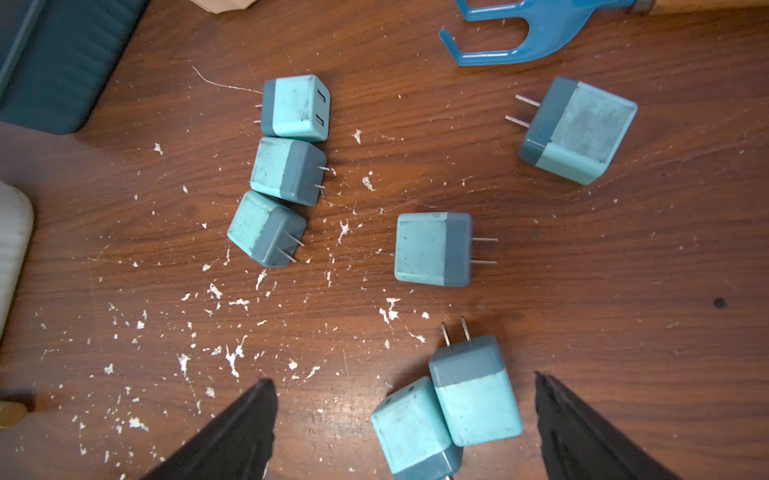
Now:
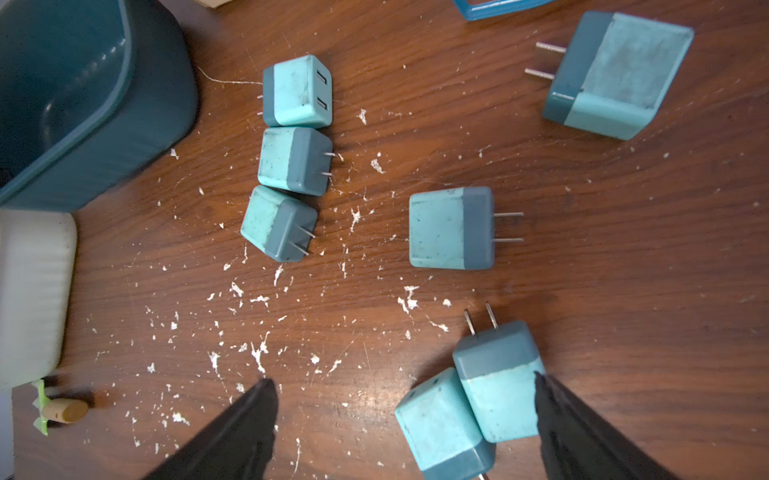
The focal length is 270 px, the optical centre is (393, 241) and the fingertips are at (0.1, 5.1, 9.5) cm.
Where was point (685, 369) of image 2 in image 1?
[624, 383]
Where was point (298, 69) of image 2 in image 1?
[300, 86]
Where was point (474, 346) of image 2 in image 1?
[448, 356]
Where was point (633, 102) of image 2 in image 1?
[590, 156]
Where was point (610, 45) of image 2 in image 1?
[574, 107]
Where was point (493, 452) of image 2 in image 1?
[460, 456]
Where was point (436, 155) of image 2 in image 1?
[423, 179]
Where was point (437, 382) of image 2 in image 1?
[413, 389]
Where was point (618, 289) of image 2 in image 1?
[573, 311]
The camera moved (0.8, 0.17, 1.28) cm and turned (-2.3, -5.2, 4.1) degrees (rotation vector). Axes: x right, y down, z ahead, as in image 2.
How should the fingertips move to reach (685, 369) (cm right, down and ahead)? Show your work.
Same point in image 1: (624, 383)
Lens distortion: small, but non-square pixels can throw off triangulation
Depth ≈ 13.0 cm
Right of the camera ≈ 14.1 cm
Down from the camera ≈ 5.8 cm
Offset = (right, down, depth) − fingertips = (14.1, 5.8, 13.0) − (0.1, 5.1, 9.5) = (14.0, 0.7, 3.5) cm
Between the fingers? no
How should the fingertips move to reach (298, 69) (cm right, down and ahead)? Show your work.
Same point in image 1: (300, 86)
Lens distortion: small
Corrected for the turn = (300, 86) rotated by (2.3, 5.2, -4.1) degrees = (314, 82)
Parallax in x = 314 − 298 = 16 px
Pixels from centre = 314 − 393 = -79 px
Depth = (focal length × move right − pixels from centre × move ahead) ÷ parallax = (270 × 0.8 − (-79) × 1.28) ÷ 16 = (216 − (-101.12)) ÷ 16 = 317.12 ÷ 16 = 19.8 cm
Right of the camera ≈ -7.0 cm
Down from the camera ≈ -11.8 cm
Offset = (right, down, depth) − fingertips = (-7.0, -11.8, 19.8) − (0.1, 5.1, 9.5) = (-7.1, -16.9, 10.3) cm
Between the fingers? no
